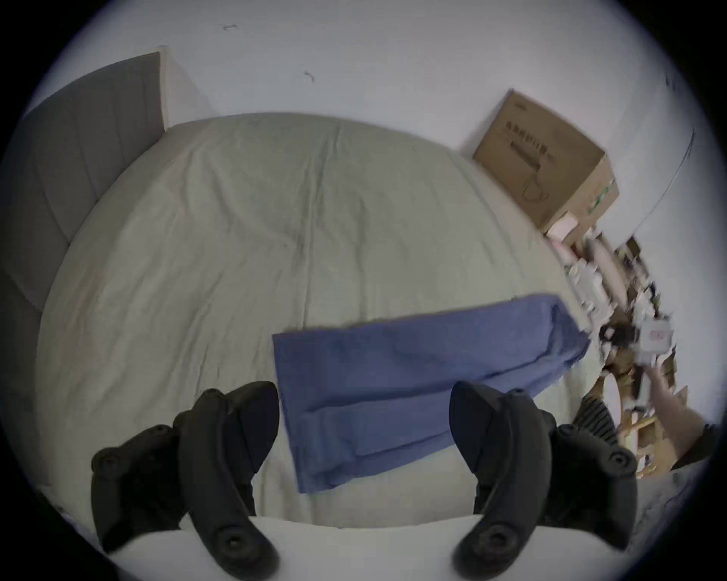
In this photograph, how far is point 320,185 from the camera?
0.37 meters

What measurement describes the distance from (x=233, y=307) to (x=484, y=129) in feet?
4.43

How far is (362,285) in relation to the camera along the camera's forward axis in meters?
0.28

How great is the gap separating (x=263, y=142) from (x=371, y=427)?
2.083ft

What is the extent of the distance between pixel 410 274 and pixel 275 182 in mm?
296

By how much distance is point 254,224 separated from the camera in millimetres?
281

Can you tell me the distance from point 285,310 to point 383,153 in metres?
0.56

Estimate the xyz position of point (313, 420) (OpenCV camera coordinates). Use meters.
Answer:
(-0.048, 0.124, 0.179)

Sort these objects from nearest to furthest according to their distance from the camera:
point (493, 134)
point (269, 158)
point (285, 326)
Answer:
1. point (285, 326)
2. point (269, 158)
3. point (493, 134)

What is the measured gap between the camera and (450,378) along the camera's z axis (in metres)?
0.24

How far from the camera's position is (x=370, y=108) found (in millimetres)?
694

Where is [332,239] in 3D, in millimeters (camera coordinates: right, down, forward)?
(-45, -76, 305)

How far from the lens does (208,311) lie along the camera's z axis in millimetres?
200

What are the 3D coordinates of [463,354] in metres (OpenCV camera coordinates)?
(0.136, 0.087, 0.266)

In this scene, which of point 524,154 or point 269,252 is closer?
point 269,252

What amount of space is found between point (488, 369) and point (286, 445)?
10.89 inches

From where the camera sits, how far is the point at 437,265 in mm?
341

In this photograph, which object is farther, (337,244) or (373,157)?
(373,157)

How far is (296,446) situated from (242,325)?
13.5 centimetres

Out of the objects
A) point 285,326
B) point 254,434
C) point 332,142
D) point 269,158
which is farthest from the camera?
point 332,142

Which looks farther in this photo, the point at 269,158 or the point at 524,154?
the point at 524,154

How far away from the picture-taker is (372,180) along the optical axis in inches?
17.03

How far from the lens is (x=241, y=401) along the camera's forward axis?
0.07 metres
